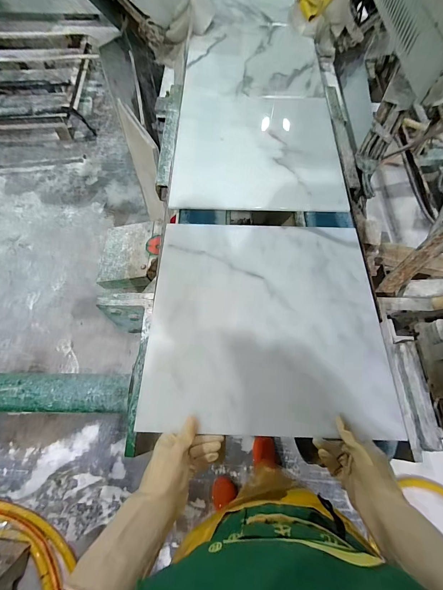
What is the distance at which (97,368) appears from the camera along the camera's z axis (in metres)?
1.295

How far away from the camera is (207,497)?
3.516 ft

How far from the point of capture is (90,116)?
1939 mm

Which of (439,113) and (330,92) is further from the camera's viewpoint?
(439,113)

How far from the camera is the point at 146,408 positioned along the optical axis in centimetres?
48.3

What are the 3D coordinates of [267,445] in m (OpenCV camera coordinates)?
(0.182, 0.591, 1.092)

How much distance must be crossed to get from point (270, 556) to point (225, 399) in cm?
25.4

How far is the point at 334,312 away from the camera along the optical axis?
0.572 m

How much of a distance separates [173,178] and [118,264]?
0.483 m

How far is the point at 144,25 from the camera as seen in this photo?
1014mm

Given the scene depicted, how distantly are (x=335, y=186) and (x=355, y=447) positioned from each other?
60.1 cm

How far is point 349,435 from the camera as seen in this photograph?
17.42 inches

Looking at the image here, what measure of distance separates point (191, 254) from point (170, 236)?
71 millimetres

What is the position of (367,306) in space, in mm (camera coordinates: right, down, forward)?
(297, 25, 568)

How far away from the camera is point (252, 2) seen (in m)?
1.146

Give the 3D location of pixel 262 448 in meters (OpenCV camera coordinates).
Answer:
(0.163, 0.607, 1.096)

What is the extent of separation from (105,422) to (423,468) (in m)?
1.328

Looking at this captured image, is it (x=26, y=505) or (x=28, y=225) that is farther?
(x=28, y=225)

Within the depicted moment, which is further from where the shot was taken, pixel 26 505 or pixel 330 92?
pixel 26 505

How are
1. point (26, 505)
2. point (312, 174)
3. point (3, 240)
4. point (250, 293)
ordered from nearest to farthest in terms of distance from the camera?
point (250, 293) < point (312, 174) < point (26, 505) < point (3, 240)

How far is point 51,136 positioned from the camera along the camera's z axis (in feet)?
6.223

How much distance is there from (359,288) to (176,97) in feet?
2.694

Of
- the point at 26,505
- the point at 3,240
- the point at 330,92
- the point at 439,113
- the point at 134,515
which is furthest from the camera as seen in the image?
the point at 3,240
